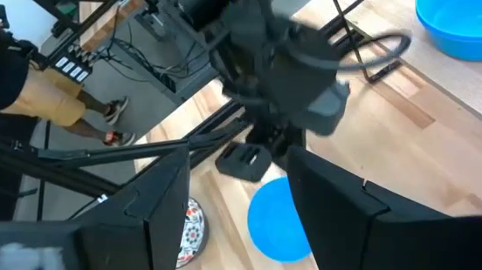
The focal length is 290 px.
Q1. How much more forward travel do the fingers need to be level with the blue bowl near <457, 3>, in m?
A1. 0.225

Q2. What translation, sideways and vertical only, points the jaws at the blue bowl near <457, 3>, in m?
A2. 0.241 to the right, then 0.062 up

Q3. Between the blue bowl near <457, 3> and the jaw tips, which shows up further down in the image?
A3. the jaw tips

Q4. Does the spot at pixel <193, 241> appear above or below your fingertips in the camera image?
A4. below

